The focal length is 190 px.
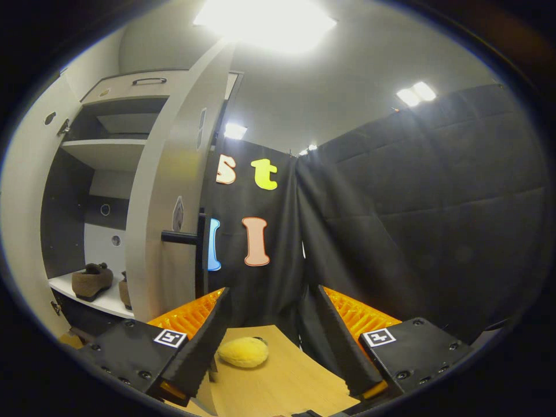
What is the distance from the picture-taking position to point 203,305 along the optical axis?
0.354 ft

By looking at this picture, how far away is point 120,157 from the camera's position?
364mm

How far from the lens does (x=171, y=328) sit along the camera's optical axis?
0.07 m

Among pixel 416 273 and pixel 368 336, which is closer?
pixel 368 336

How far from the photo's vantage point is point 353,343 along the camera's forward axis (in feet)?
0.21

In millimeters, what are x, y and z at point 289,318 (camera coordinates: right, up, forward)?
(81, -829, 1041)

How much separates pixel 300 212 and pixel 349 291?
65.9 centimetres

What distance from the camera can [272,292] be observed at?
3.392ft

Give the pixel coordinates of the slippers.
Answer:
(91, 280)

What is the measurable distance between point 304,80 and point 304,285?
184.6 cm

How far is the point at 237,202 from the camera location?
1098 mm

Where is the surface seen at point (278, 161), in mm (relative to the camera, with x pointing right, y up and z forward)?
(8, 409, 1380)

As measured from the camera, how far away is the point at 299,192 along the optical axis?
131.5cm

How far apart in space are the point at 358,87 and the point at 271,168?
1.31m

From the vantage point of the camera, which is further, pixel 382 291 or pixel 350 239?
pixel 350 239

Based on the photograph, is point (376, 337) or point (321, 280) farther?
point (321, 280)

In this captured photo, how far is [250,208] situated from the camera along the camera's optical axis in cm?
112.9

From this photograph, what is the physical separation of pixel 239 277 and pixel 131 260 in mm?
986
